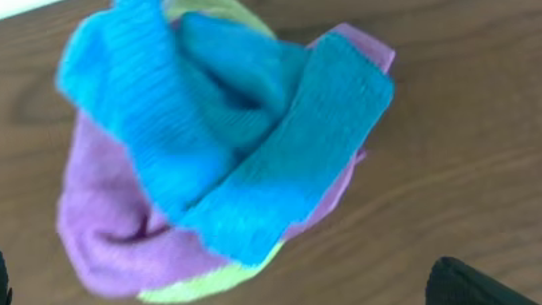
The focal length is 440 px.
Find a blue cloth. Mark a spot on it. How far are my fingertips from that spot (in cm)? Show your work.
Where the fingertips would meet: pixel (213, 288), depth ≈ 9.5 cm
Blue cloth: pixel (240, 113), depth ≈ 20.1 cm
Forward = object depth - fingertip depth = 20.1 - 9.5 = 10.6 cm
Right of the fingertips ≈ 1.2 cm
Down from the fingertips ≈ -4.2 cm
Straight-line distance = √(forward² + right² + down²) = √(10.6² + 1.2² + (-4.2)²) = 11.5 cm
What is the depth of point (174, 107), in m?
0.201
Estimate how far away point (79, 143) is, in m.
0.269
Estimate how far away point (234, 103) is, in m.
0.204
